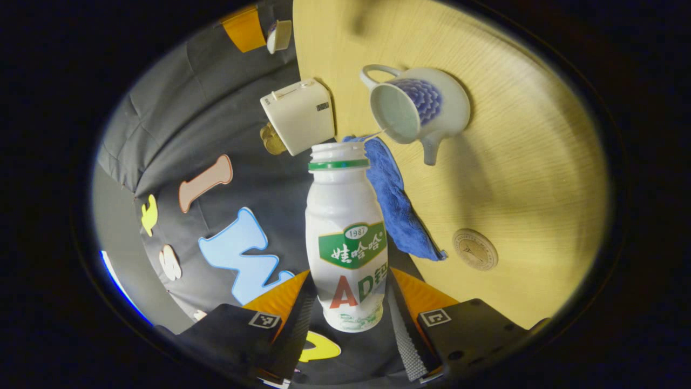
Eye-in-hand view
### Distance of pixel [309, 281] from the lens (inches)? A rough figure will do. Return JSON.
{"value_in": 4}

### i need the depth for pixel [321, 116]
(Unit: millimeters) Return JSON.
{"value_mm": 376}

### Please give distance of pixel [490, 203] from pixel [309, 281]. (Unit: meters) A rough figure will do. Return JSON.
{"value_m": 0.22}

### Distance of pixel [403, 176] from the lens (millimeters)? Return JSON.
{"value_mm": 322}

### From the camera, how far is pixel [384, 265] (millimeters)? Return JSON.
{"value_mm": 106}

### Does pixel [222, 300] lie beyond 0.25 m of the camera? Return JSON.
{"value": true}

